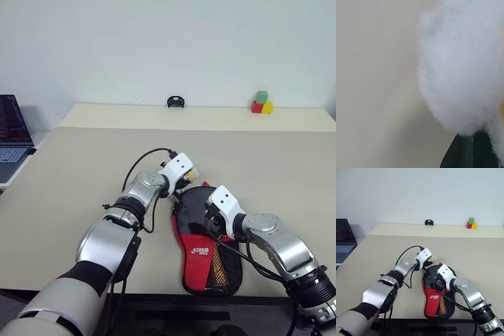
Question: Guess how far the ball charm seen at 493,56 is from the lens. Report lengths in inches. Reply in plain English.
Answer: The depth of the ball charm seen at 493,56 is 2.7 inches.

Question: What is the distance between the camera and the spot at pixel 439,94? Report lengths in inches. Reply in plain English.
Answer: The image puts the spot at pixel 439,94 at a depth of 2.8 inches.

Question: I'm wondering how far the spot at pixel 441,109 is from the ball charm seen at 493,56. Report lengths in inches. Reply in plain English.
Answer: The actual distance between the ball charm seen at 493,56 and the spot at pixel 441,109 is close to 0.7 inches.

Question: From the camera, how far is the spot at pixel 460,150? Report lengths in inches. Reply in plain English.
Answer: The range from the camera to the spot at pixel 460,150 is 2.6 inches.

